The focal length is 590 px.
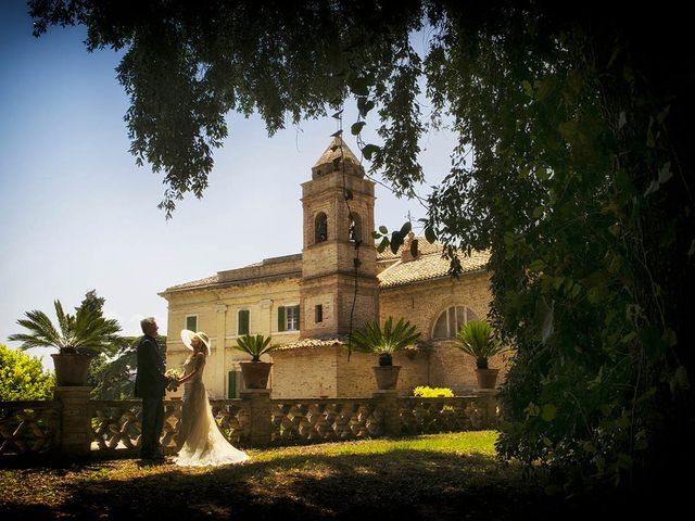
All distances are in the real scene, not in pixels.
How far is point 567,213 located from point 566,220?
710 mm

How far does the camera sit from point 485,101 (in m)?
6.91

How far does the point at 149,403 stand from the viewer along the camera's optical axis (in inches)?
373

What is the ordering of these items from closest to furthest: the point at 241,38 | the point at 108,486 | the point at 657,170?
the point at 657,170 < the point at 108,486 < the point at 241,38

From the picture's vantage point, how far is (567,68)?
212 inches

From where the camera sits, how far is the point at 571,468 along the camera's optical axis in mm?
4449

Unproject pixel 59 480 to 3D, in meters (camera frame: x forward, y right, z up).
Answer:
(7.45, -3.62, -2.76)

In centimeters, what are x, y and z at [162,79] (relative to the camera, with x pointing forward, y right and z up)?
(805, -251, 245)

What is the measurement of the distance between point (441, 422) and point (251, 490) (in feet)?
36.0

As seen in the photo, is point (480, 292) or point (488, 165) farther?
point (480, 292)

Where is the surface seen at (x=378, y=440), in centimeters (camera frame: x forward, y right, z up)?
(1388, 72, -420)

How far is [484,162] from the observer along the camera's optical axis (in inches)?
284

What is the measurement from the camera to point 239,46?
8.11 metres

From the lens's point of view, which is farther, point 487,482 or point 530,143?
point 487,482

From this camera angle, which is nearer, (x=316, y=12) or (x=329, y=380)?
(x=316, y=12)

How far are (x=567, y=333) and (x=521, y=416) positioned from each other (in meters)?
2.61

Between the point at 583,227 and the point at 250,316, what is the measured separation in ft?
112

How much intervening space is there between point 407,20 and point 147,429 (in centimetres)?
731

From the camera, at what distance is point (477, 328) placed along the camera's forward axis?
56.4ft

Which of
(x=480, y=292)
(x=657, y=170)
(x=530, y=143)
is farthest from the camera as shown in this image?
(x=480, y=292)

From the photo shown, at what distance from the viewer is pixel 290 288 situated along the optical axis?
35344 millimetres

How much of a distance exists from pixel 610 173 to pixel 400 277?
2528cm

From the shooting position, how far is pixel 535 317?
305 cm
